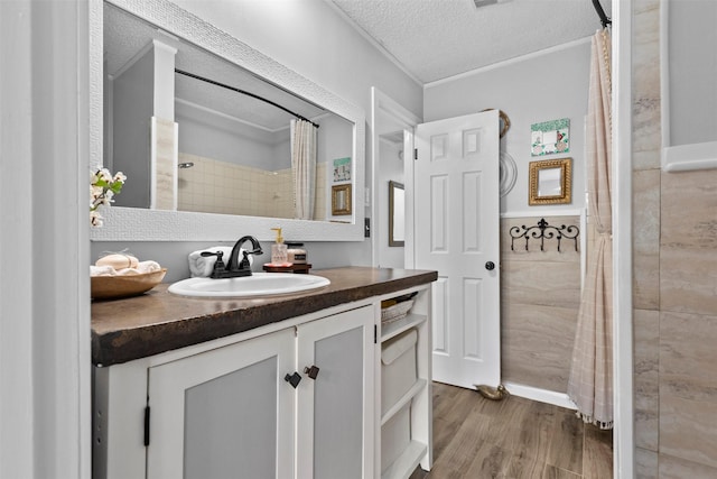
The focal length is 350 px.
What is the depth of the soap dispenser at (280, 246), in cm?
154.8
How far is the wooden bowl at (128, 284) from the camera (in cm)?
87.4
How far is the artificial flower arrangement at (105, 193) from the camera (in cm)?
97.8
